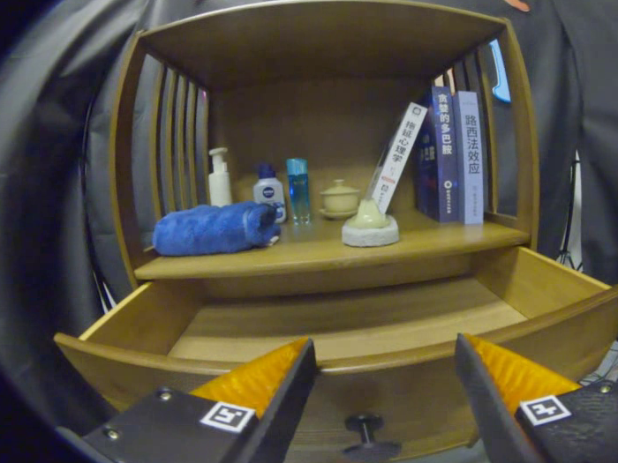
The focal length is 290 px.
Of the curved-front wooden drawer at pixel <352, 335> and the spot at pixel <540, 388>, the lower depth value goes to the spot at pixel <540, 388>.
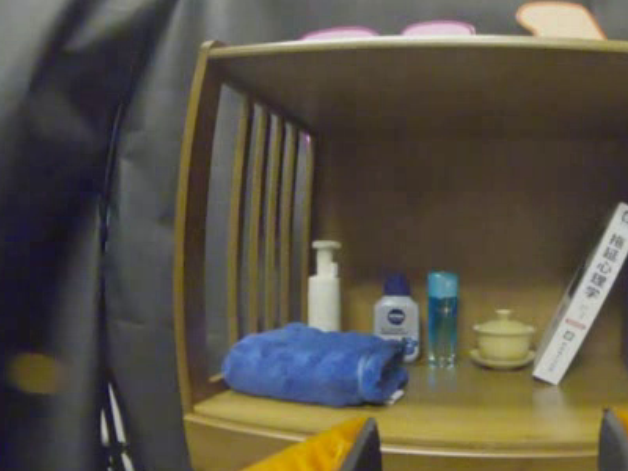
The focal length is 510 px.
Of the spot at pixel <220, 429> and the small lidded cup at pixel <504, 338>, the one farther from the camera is the small lidded cup at pixel <504, 338>.
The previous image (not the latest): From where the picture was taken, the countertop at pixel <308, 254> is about 35 cm away.
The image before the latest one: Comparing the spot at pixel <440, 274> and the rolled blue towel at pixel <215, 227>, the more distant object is the spot at pixel <440, 274>.
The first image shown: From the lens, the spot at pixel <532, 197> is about 29 cm away.
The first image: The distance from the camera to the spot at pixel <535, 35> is 56 cm.
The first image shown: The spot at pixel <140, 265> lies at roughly 34 cm from the camera.
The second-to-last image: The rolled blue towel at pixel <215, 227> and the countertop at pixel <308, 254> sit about 13 cm from each other.
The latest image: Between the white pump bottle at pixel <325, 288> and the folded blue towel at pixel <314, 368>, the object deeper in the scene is the white pump bottle.
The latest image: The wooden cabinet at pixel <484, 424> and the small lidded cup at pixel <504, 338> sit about 20 cm from each other.
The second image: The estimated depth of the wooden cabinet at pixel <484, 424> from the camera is 42 cm.
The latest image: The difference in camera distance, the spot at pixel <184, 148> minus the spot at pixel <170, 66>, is -38 cm.
